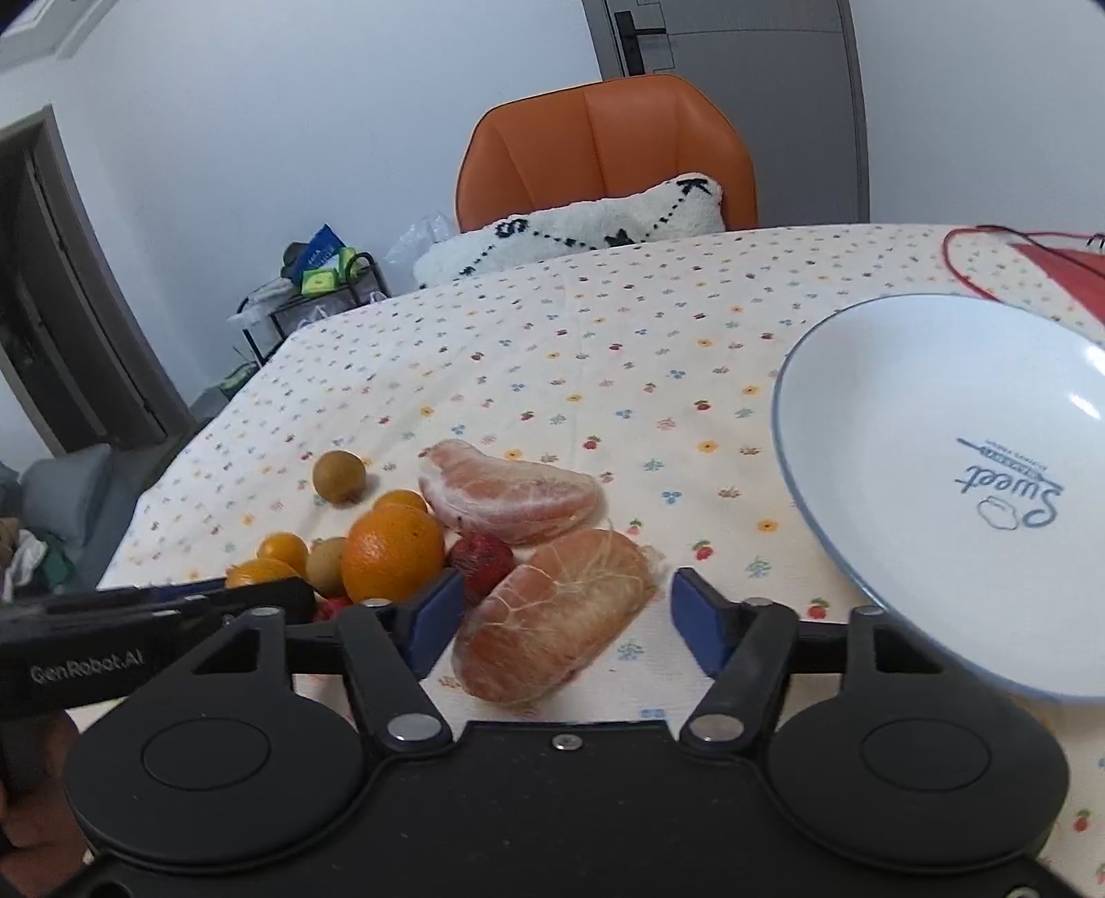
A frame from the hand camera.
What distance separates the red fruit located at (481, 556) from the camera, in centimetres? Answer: 17.7 cm.
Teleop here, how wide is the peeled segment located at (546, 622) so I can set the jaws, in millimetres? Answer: 38 mm.
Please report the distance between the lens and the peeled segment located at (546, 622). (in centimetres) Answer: 15.3 cm.
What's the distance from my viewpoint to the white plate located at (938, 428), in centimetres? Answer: 18.1 cm.
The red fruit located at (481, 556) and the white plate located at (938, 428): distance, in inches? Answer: 7.7 in.
